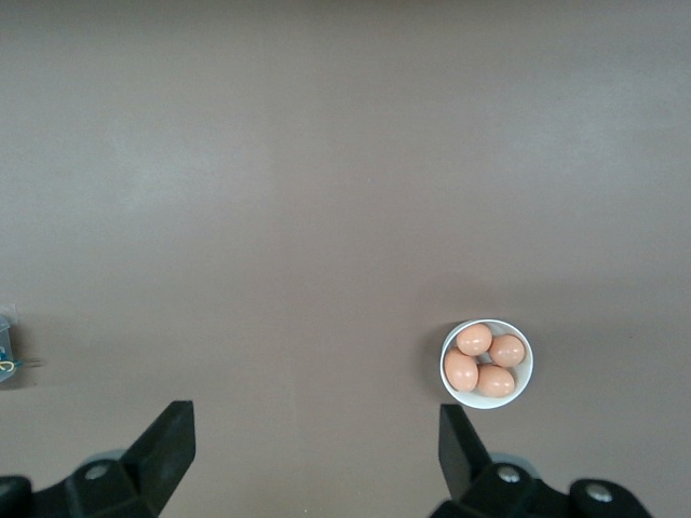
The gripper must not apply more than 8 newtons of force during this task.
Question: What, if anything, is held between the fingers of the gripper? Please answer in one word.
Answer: Nothing

Question: Compute the depth of point <26, 171> in camera coordinates. Give it in inches. Digits only.
Answer: 21.8

Question: distance from camera to point <180, 186>? Give it in inches. Digits only.
Answer: 21.8

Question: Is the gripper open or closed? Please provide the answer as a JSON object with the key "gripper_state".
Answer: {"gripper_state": "open"}

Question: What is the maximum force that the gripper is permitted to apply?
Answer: 8 newtons

Question: Can you tell how far the round white bowl near <466, 397> is from the camera? Give it in inches. Digits only.
Answer: 21.3

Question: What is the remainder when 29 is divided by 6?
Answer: The remainder is 5.

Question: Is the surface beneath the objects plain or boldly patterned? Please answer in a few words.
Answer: Plain, with no bold pattern

Question: Estimate how far from the lens point <482, 127> is. Give it in inches. Digits only.
Answer: 21.3

